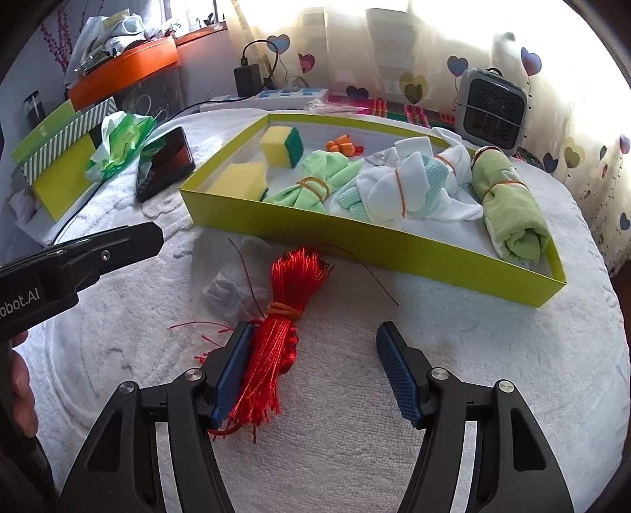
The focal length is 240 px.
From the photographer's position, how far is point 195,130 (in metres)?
0.307

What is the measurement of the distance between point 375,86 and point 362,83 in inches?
1.04

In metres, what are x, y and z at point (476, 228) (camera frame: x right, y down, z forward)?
(0.129, -0.029, 0.159)

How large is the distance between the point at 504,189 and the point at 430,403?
166 mm

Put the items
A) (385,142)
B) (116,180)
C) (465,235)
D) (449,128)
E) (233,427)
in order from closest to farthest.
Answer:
(233,427) < (465,235) < (385,142) < (116,180) < (449,128)

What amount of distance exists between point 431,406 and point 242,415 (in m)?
0.076

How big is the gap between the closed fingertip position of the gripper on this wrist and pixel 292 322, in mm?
20

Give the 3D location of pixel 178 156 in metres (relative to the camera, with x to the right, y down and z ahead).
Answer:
(-0.155, -0.124, 0.228)

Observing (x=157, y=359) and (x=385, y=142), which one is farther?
(x=385, y=142)

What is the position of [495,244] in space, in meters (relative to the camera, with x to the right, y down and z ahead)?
(0.127, -0.014, 0.134)

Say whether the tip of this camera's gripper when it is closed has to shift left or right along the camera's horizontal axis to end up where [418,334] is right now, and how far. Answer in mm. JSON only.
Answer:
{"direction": "right", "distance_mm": 57}

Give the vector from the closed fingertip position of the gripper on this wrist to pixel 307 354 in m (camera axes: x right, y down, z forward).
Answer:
(-0.004, 0.009, -0.011)

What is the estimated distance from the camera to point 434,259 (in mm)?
122

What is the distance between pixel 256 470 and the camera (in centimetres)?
8.1

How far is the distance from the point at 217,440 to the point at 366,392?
0.257 feet

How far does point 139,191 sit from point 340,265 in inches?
8.88

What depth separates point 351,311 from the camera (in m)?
0.132

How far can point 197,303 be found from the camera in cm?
13.7

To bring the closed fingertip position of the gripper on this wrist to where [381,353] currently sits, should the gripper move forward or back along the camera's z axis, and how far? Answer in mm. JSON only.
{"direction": "back", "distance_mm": 22}

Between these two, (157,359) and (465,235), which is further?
(465,235)

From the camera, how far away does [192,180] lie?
0.511ft

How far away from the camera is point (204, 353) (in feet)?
0.387

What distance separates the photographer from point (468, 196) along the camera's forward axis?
6.66 inches

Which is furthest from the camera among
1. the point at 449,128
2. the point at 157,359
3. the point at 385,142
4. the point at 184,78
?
the point at 184,78

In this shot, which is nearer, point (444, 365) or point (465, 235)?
point (444, 365)

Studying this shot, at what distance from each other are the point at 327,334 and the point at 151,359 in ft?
0.353

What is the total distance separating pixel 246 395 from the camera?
0.089 m
